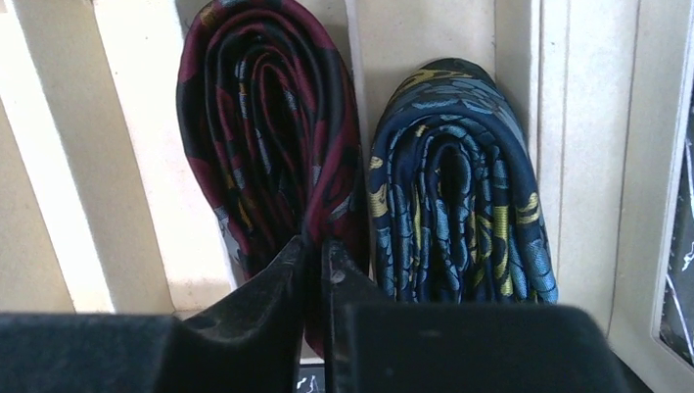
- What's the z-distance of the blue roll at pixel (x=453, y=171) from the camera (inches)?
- 6 inches from the camera.
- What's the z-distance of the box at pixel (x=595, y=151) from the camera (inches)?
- 6 inches from the camera.
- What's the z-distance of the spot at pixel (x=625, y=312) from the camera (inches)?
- 6 inches from the camera.
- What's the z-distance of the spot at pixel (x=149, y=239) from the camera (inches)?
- 8 inches from the camera.
